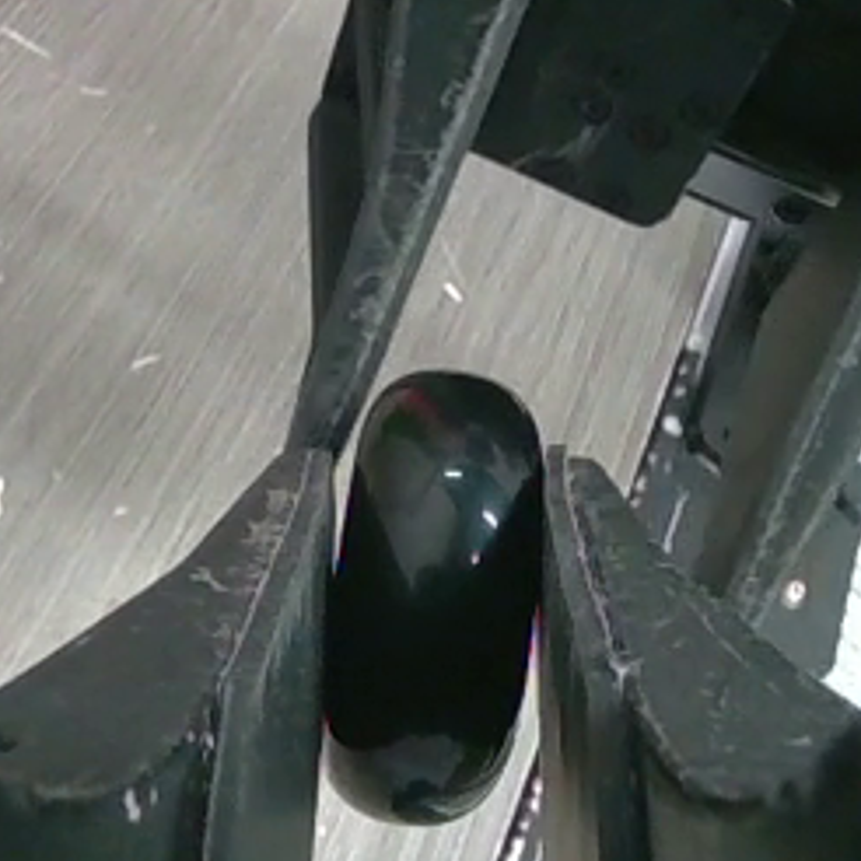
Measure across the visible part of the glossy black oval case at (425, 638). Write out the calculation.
Real span ≈ 4.5 cm
Edges: (399, 820), (465, 376)
Span in the image = √((465 - 399)² + (820 - 376)²) = 449 px
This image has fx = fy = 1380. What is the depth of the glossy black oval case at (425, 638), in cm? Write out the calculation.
Distance from the camera = focal length × real span / span in the image = 1380 × 4.5 / 449 = 13.8 cm
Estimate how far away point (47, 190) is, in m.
0.431
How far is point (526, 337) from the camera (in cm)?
51.1
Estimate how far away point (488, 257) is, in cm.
51.7
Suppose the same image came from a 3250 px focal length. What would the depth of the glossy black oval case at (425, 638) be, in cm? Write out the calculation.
Distance from the camera = focal length × real span / span in the image = 3250 × 4.5 / 449 = 32.6 cm
